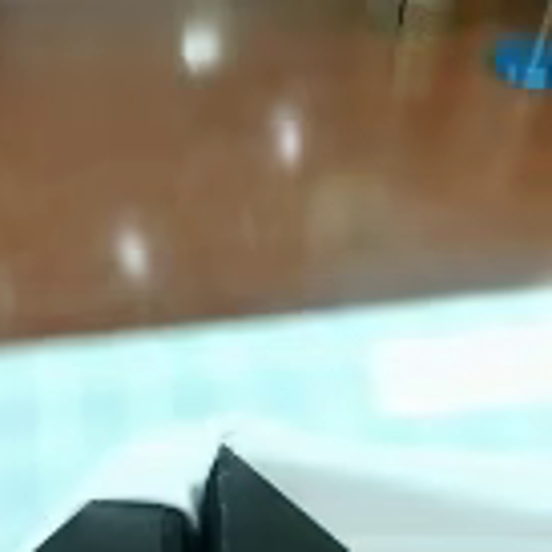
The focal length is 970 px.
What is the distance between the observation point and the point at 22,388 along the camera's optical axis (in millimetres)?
805

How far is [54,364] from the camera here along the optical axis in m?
0.825

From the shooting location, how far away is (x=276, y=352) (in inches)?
33.46

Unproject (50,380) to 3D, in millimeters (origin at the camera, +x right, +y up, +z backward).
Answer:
(-192, -89, -813)

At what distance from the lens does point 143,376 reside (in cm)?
82.4

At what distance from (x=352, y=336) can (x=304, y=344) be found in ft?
0.147

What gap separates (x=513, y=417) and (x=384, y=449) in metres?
0.116

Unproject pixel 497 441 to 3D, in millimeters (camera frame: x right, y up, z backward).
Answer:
(180, -135, -795)

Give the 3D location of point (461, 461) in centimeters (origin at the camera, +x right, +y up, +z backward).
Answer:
(14.8, -14.8, -77.9)

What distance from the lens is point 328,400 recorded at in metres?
0.818

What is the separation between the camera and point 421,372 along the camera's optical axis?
33.26 inches

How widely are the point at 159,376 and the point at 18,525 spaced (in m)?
0.178

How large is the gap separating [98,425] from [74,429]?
2.0 cm

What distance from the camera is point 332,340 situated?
0.863m

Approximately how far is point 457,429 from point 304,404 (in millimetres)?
127

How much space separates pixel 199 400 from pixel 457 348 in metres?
0.234

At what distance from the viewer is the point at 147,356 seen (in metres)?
0.840

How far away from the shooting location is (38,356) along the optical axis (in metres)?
0.830
